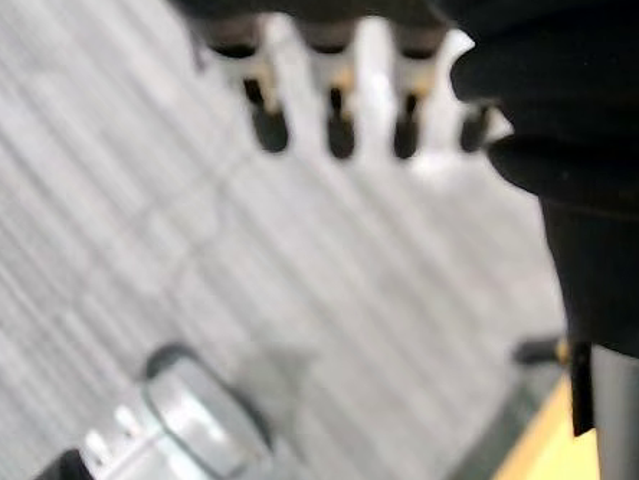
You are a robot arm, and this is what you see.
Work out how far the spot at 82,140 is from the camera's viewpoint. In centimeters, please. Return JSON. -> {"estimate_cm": 57.8}
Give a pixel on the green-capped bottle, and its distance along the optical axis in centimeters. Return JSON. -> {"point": null, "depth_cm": null}
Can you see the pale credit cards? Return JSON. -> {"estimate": false}
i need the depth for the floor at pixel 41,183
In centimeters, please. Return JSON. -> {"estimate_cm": 55.4}
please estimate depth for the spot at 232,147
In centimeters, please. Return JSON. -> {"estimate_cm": 64.5}
